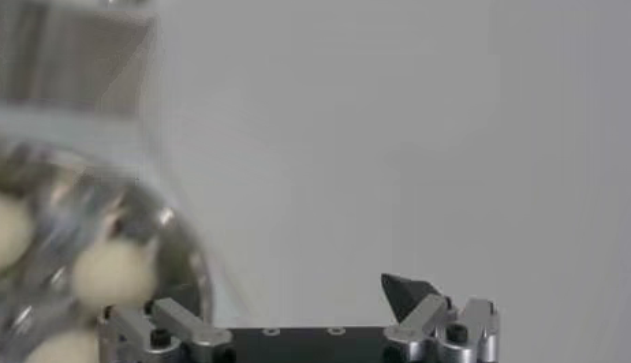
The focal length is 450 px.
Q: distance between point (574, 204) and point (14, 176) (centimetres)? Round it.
50 cm
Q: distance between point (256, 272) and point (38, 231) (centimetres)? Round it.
31 cm
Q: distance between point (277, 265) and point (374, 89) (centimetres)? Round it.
27 cm
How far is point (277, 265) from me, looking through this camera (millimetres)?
620 mm
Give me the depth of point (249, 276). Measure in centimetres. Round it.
66 cm
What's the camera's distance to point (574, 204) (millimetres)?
375 mm
